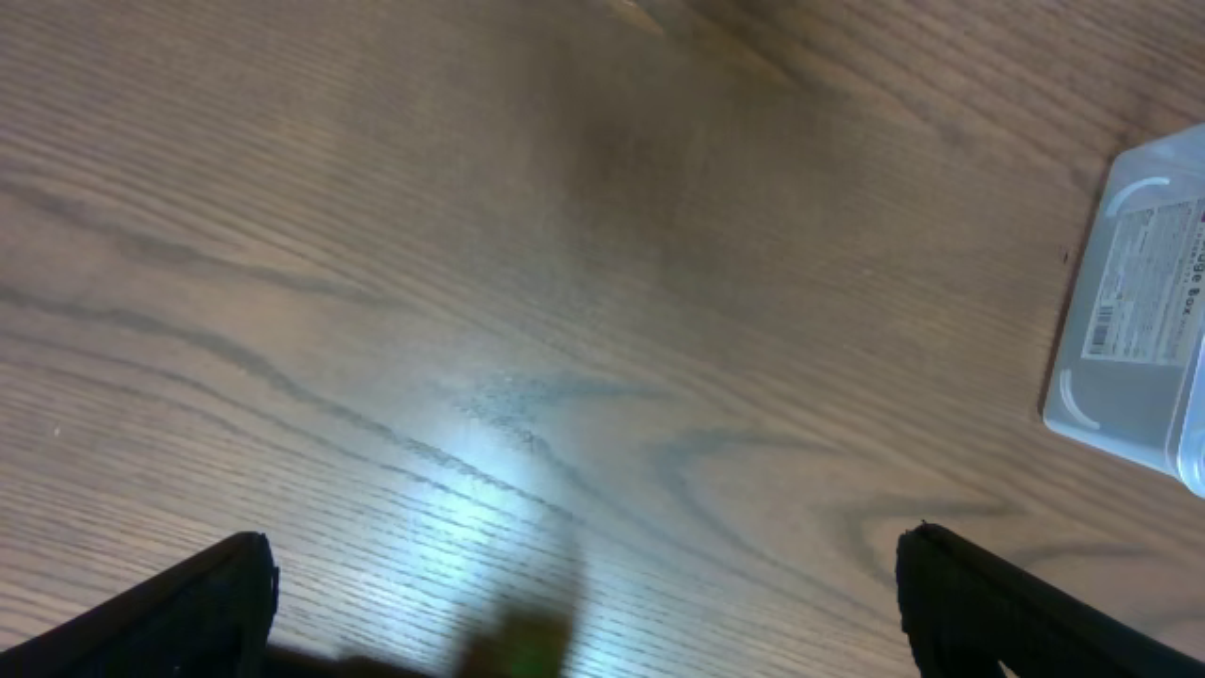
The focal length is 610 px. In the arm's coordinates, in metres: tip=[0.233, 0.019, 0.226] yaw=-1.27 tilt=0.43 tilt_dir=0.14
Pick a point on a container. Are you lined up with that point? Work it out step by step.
Container: at (1126, 375)
Going straight down, the gripper lands at: (572, 386)
Gap right in the image ≈ 0.257 m
Gap up in the image ≈ 0.012 m
Image right, in the arm's axes = (cos(yaw), sin(yaw)) = (cos(-1.27), sin(-1.27)) = (0.296, -0.955)
Image up, in the arm's axes = (-sin(yaw), cos(yaw)) = (0.955, 0.296)
Move = gap right × image right + gap up × image up = 0.257 × (0.296, -0.955) + 0.012 × (0.955, 0.296) = (0.088, -0.242) m
Target = tip + move = (0.233, 0.019) + (0.088, -0.242) = (0.321, -0.223) m
Length of the move = √(0.088² + (-0.242)²) = 0.258 m
Lined up (within 0.02 m)? 0.258 ≥ 0.02, so no
